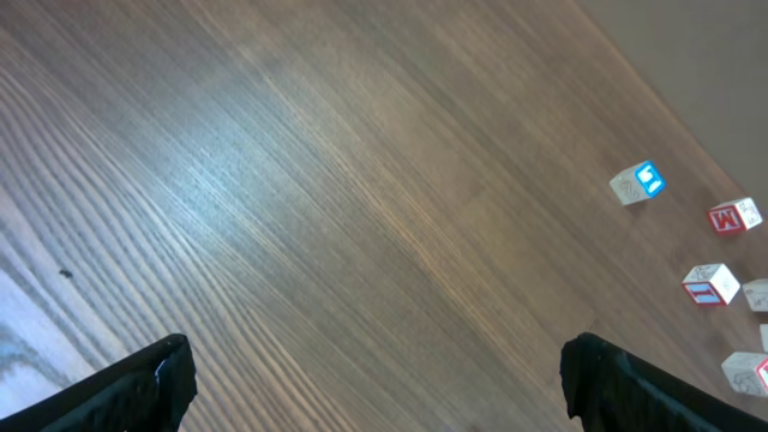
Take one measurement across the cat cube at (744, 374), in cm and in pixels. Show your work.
Real size ≈ 3.8 cm
Edge pixels: (744, 353), (744, 393)
Size in the image = 393 - 353 = 40 px
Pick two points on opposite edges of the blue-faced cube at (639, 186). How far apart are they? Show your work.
Real size ≈ 3.4 cm
Edge pixels: (630, 168), (645, 198)
Size in the image = √((645 - 630)² + (198 - 168)²) = 34 px
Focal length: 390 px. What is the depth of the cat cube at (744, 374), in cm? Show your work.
Depth = focal length × real size / size in the image = 390 × 3.8 / 40 = 37.0 cm
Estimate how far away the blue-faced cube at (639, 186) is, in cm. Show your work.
Depth = focal length × real size / size in the image = 390 × 3.4 / 34 = 39.0 cm
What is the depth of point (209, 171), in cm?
29.6
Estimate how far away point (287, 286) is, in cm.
29.2
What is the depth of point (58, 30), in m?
0.29
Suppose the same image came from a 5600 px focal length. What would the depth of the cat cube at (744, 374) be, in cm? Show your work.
Depth = focal length × real size / size in the image = 5600 × 3.8 / 40 = 532.0 cm
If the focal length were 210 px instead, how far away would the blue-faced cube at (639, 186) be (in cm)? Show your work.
Depth = focal length × real size / size in the image = 210 × 3.4 / 34 = 21.0 cm
